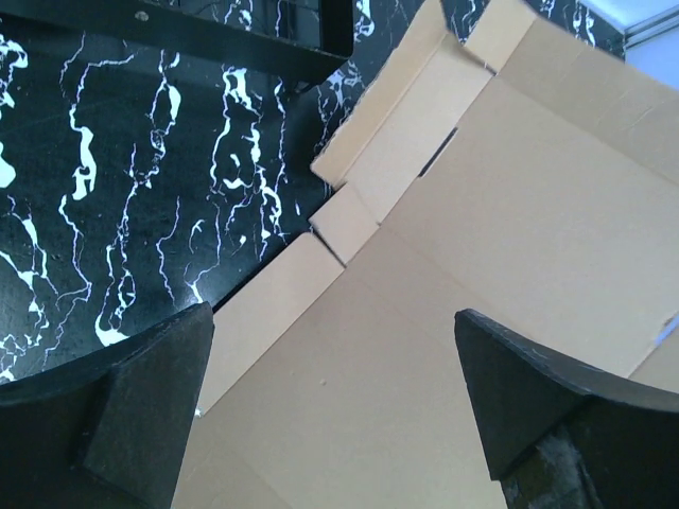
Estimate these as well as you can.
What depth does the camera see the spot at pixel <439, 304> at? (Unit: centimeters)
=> Around 39.1 cm
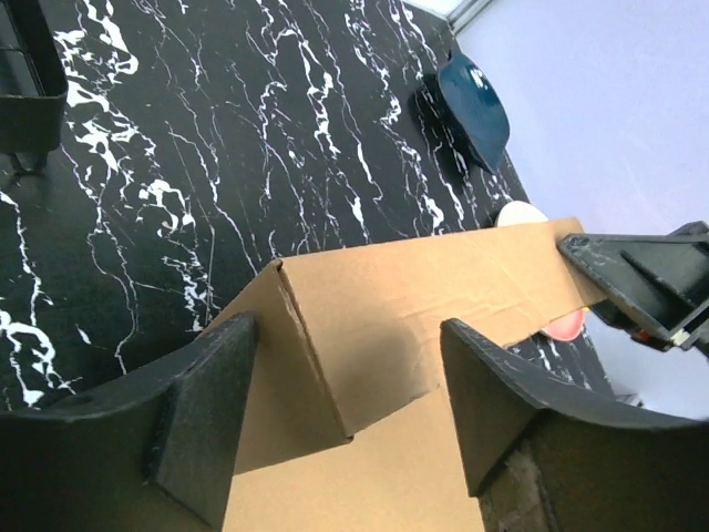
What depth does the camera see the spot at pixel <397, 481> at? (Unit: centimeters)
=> Around 35.2 cm
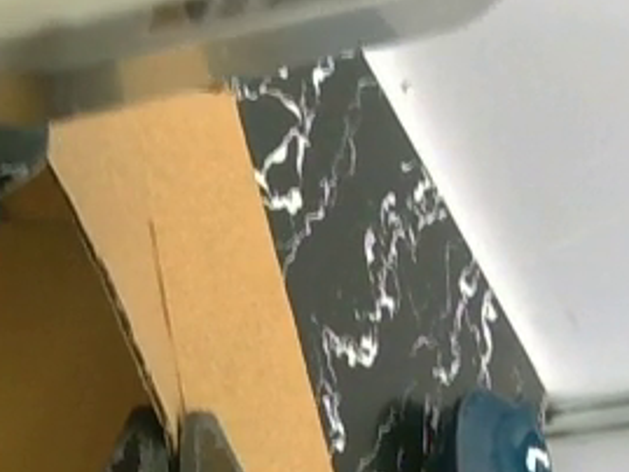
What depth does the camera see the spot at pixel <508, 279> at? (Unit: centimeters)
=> Around 80.6 cm
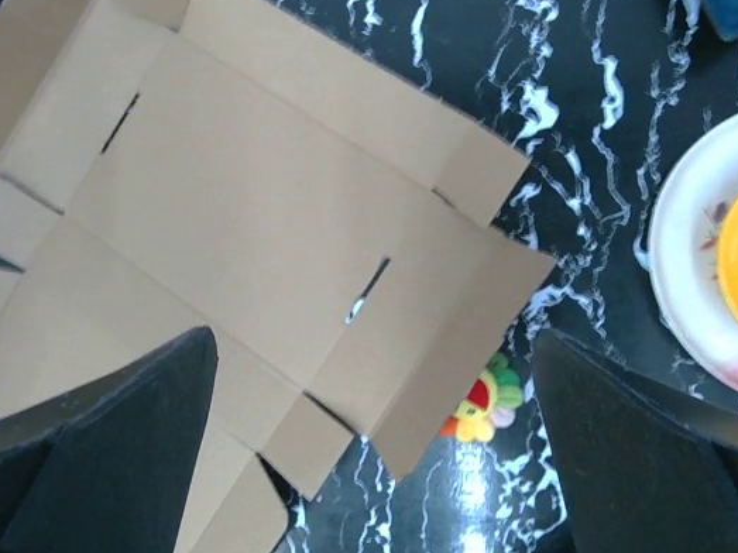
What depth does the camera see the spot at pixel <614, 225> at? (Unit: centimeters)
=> Around 39.2 cm
